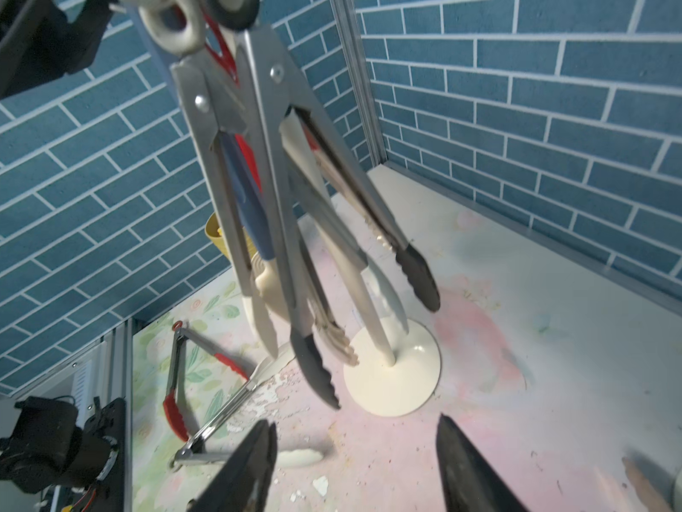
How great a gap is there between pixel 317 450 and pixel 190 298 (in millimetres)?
453

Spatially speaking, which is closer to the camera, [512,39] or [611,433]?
[611,433]

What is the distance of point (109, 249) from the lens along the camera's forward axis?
23.82 inches

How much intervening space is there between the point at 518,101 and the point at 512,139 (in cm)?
5.6

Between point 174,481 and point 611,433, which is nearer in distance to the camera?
point 611,433

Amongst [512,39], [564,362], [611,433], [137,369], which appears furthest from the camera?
[137,369]

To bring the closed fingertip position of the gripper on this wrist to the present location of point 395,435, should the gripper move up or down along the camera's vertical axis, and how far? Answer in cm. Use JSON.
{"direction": "down", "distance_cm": 15.7}

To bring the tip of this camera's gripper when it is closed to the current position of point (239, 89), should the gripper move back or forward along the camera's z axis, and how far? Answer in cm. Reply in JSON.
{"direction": "forward", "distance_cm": 2.8}

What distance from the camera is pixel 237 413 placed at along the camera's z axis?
17.54 inches

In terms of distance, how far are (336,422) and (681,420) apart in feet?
1.227

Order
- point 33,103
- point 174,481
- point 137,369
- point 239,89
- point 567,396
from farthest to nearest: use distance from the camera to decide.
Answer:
point 137,369, point 33,103, point 174,481, point 567,396, point 239,89

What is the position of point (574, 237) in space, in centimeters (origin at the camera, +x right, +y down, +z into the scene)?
(37.1, -2.7, 45.0)

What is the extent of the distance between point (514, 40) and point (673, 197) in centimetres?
25.3

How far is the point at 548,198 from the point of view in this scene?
45.1cm

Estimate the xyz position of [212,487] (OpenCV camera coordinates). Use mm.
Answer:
(-30, 50, 65)

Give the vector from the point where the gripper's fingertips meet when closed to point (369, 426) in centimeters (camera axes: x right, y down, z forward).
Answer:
(3.5, 15.6, 27.9)

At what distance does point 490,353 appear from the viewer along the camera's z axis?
383 mm

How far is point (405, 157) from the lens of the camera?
73.2cm

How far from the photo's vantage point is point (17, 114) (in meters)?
0.458

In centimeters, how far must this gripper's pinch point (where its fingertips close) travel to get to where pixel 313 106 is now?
12.5

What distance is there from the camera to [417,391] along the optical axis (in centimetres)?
37.8

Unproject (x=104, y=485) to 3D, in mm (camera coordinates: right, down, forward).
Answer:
(-356, 321, 428)

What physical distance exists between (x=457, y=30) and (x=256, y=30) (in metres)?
0.443

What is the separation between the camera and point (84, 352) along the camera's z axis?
656 mm

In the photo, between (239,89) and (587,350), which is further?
(587,350)

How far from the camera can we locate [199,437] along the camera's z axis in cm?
42.8
